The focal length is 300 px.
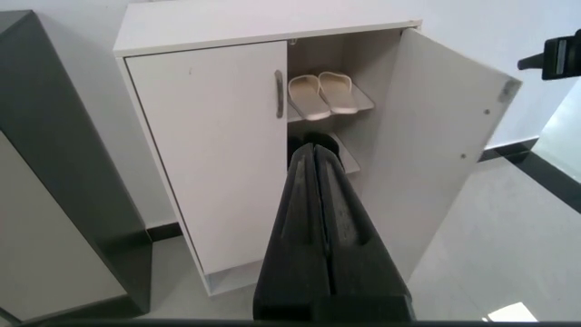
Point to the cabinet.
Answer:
(204, 118)

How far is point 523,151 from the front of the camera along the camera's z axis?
4.180 ft
